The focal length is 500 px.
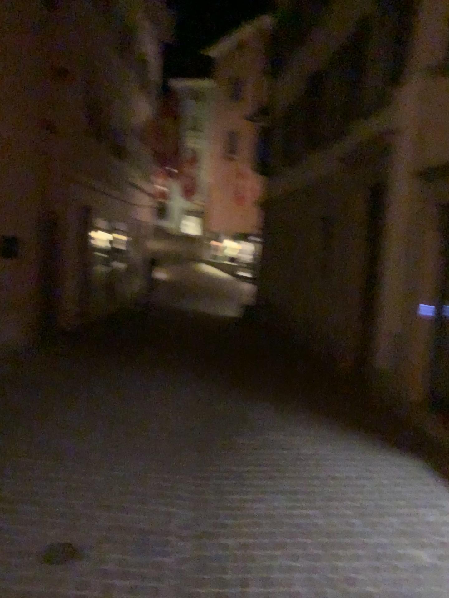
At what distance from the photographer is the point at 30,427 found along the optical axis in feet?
14.2

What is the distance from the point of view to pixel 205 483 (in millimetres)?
3512

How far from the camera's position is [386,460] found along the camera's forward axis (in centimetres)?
394

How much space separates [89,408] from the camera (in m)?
4.90

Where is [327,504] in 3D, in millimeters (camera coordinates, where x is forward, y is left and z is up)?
(3219, -666, -1363)

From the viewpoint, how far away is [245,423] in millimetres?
4793

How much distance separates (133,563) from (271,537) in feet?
2.59

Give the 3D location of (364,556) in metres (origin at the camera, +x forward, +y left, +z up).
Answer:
(2.69, -0.76, -1.41)

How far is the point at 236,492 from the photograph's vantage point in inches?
133

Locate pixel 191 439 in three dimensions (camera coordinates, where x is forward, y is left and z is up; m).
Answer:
(4.34, 0.28, -1.27)

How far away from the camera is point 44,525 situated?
2857mm

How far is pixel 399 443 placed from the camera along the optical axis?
4297mm

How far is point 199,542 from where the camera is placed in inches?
110

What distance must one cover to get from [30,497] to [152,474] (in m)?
0.84
